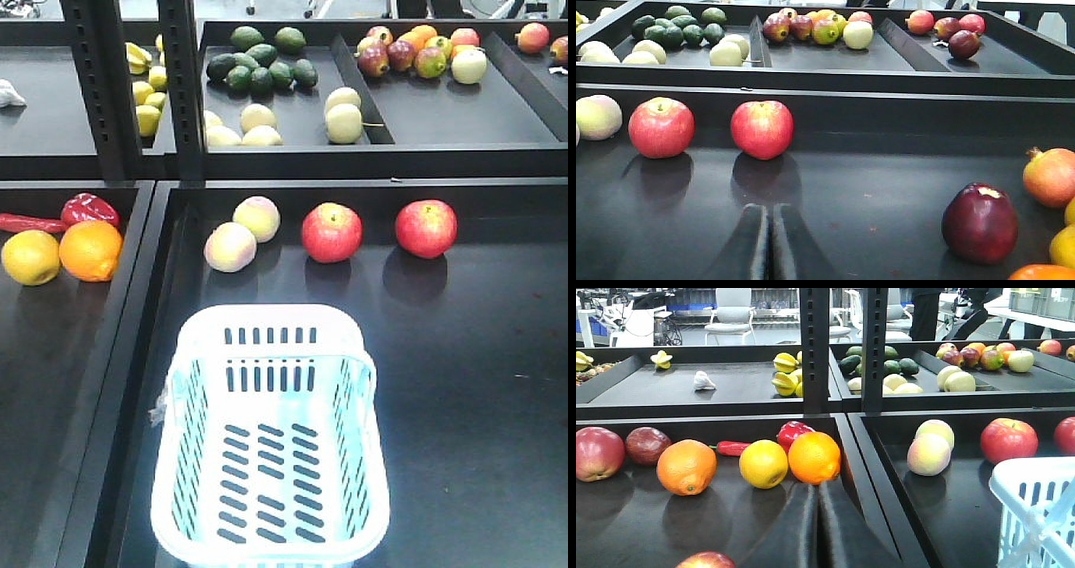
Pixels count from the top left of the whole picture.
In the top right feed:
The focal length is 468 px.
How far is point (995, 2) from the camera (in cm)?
191.8
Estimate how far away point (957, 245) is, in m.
0.513
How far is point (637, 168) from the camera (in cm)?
70.6
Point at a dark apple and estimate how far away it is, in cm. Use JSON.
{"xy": [980, 223], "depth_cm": 49.3}
